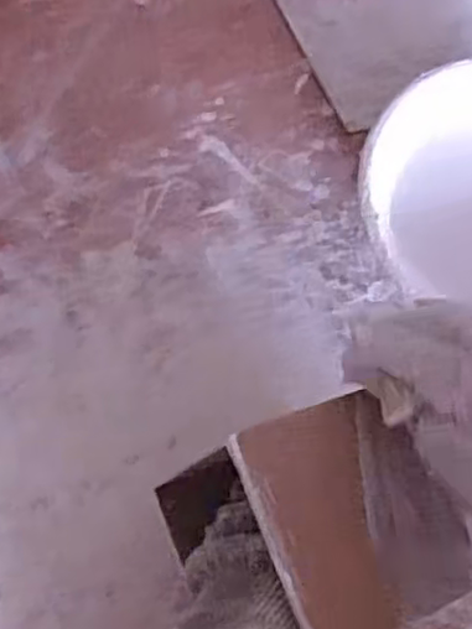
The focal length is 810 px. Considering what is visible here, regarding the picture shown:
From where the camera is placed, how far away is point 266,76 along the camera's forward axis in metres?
0.566

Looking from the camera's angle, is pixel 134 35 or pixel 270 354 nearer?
pixel 270 354

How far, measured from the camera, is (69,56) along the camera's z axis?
57.1 centimetres

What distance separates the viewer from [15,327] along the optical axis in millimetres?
522

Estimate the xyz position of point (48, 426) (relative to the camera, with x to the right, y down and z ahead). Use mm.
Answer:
(-116, 70, 504)

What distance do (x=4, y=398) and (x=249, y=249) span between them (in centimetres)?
18.2

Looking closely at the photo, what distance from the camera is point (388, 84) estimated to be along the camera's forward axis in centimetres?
55.5

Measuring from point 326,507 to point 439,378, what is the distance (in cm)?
7.8

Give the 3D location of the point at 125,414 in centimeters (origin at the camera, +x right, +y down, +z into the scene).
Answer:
(-6.8, 6.2, 50.3)

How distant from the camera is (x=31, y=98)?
56.6 centimetres

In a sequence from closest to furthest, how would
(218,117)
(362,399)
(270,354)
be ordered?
(362,399), (270,354), (218,117)

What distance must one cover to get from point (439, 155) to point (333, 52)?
0.111 m

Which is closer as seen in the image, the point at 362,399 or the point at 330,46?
the point at 362,399

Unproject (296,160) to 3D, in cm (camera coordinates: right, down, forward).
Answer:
(4.1, -10.3, 55.2)

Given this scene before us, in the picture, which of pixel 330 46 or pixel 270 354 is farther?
pixel 330 46

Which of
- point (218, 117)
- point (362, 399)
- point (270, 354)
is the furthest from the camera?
point (218, 117)

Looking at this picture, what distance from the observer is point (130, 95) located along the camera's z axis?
55.9 centimetres

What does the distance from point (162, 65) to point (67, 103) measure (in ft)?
0.228

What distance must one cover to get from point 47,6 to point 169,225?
0.182 meters

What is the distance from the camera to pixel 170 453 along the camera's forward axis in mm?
496

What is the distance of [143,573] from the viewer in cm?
47.8

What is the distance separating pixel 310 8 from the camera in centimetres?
57.3

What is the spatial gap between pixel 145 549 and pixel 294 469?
0.528 feet
